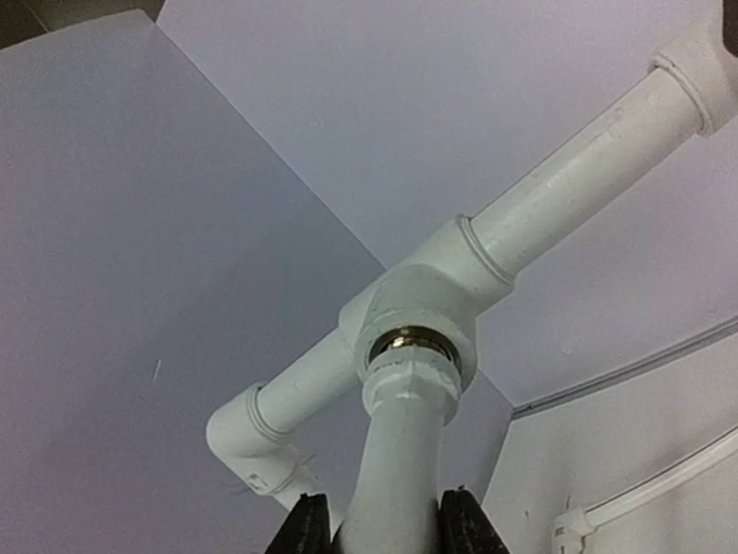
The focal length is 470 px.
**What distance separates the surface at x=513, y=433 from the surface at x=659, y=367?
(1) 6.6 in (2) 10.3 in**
(2) 10.3 in

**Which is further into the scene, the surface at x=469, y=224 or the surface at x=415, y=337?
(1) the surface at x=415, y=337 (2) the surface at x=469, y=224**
(2) the surface at x=469, y=224

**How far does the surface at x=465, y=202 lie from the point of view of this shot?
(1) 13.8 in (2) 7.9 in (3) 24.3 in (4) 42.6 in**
(3) 24.3 in

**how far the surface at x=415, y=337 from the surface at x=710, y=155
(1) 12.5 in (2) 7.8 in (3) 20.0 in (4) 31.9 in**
(3) 20.0 in

